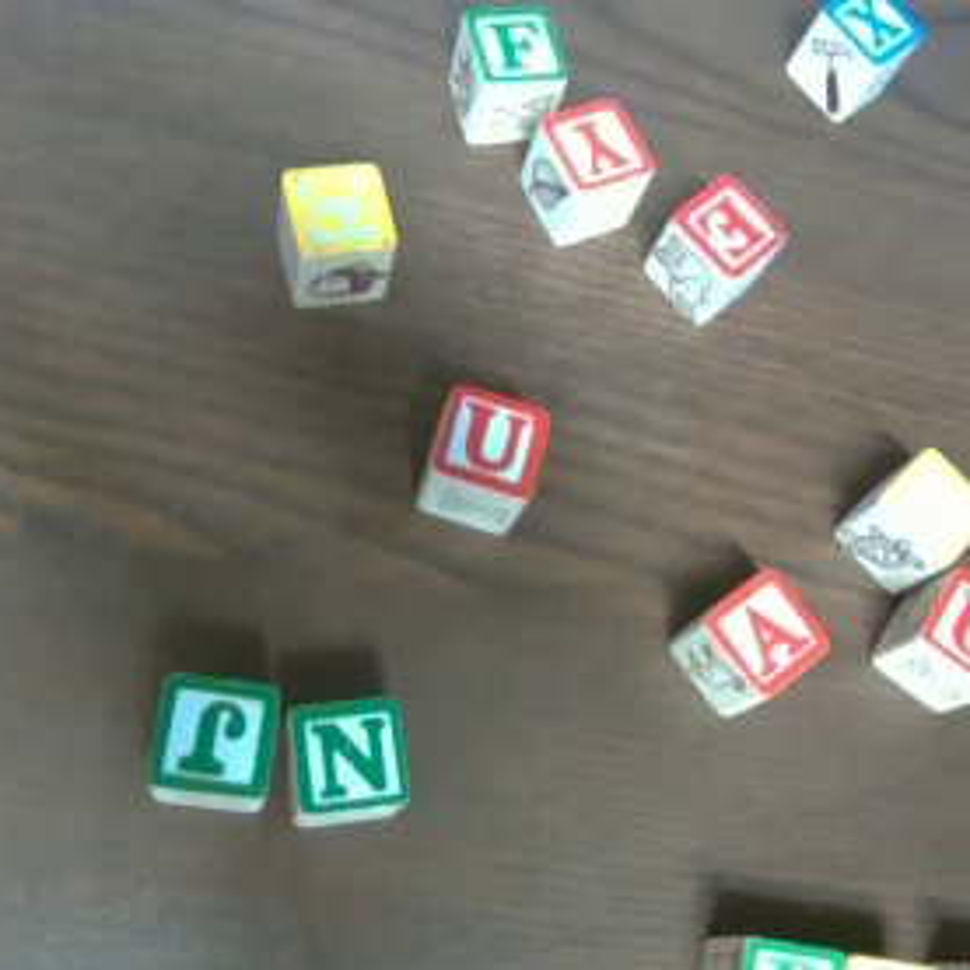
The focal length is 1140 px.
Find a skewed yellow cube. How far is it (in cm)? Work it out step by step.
Location: (337, 225)
Opposite edges: (331, 165), (344, 301)
Size in pixels = √((344 - 331)² + (301 - 165)²) = 137 px
Physical size ≈ 4.0 cm
Distance = focal length × physical size / size in pixels = 1140 × 4.0 / 137 = 33.3 cm
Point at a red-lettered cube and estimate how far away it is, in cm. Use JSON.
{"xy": [950, 646], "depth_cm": 34.5}
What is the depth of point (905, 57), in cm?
44.9
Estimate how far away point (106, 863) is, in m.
0.31
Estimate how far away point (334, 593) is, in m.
0.34
